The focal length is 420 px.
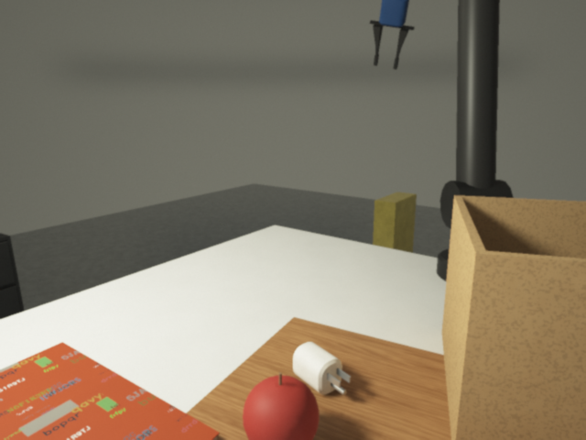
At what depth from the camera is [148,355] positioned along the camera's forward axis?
471 millimetres

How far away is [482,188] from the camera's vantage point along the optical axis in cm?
61.7

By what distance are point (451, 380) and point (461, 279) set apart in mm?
96

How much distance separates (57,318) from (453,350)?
49.0 centimetres

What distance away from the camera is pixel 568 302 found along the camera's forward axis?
27.4cm

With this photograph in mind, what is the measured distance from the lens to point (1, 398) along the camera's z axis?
1.258ft

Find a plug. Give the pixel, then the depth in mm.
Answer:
(319,368), 392 mm

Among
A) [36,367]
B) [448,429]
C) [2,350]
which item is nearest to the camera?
[448,429]

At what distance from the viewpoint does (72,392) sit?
39.0 centimetres

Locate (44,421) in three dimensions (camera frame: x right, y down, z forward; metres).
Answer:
(-0.210, 0.170, 0.355)

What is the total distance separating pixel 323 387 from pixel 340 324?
0.479 ft

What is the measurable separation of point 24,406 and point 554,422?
43.0 cm

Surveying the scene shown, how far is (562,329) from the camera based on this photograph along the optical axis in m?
0.279

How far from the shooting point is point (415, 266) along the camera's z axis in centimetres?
72.7

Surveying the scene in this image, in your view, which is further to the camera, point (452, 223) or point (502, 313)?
point (452, 223)

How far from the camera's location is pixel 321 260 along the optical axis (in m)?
0.757

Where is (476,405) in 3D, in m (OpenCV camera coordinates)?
(0.136, 0.137, 0.310)

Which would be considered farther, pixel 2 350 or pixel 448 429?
pixel 2 350
